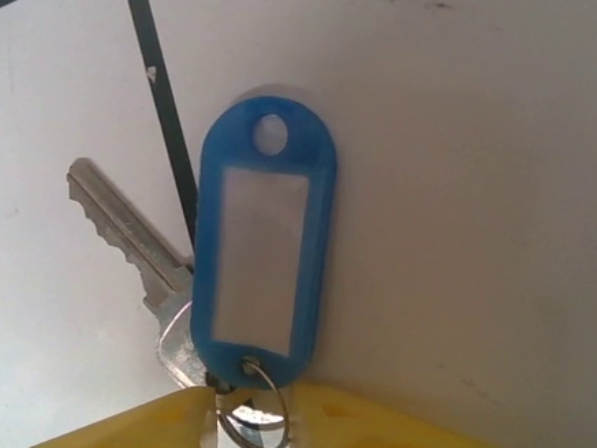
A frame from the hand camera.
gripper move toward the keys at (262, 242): 0.1 inches to the right; 1.1 inches up; 0.4 inches forward.
